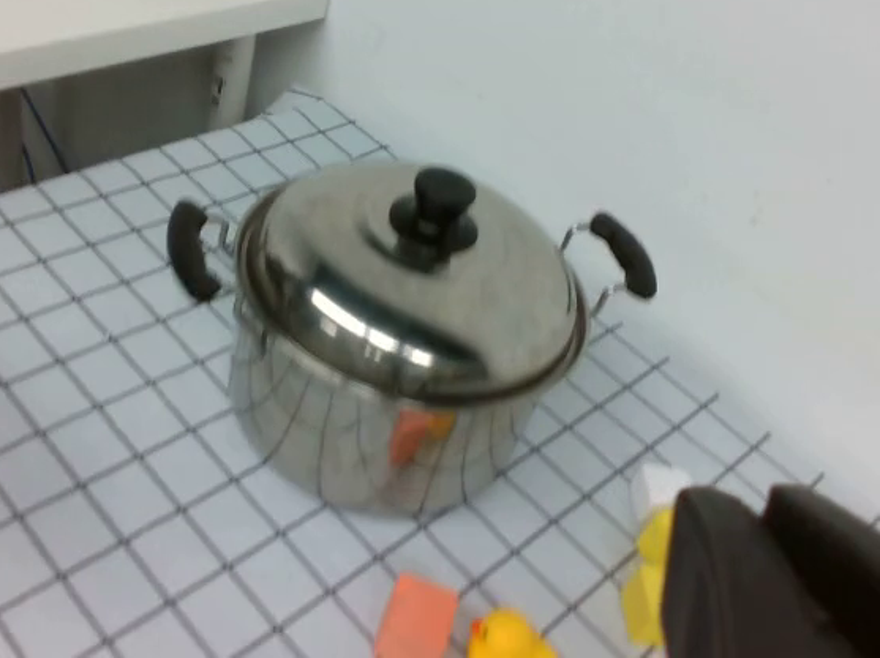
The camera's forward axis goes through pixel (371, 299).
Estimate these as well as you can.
Taking the camera as the origin, where is the duck? Express it as x, y, z in centimeters along x right, y down, z forward.
Answer:
7.2, 19.0, 54.5
Where in 3D space is the lid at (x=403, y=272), relative to the camera? Use the camera axes x right, y down, z forward and give the answer in centimeters.
Answer:
1.9, -1.6, 55.7
